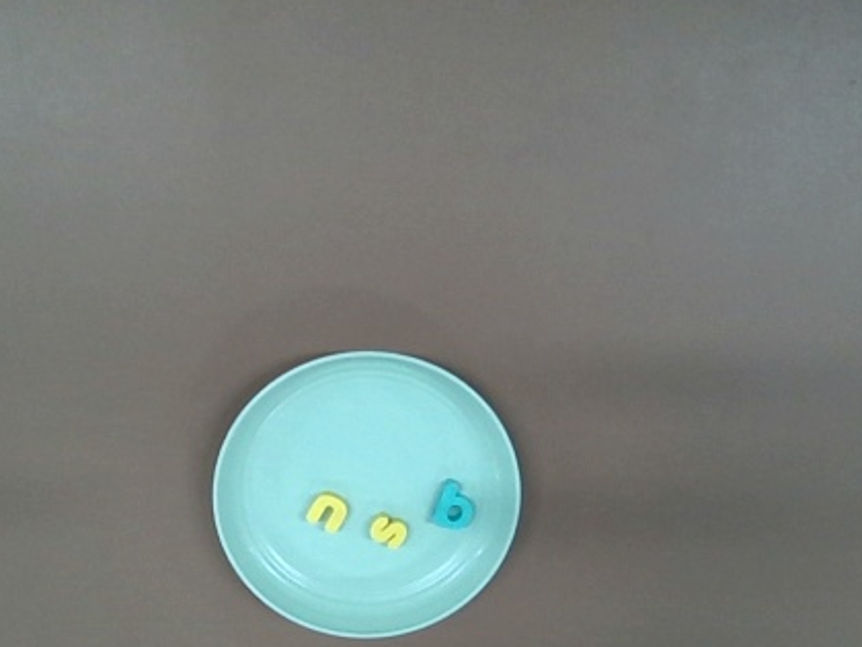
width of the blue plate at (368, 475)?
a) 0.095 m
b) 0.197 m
b
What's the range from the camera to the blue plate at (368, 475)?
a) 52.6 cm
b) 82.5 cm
a
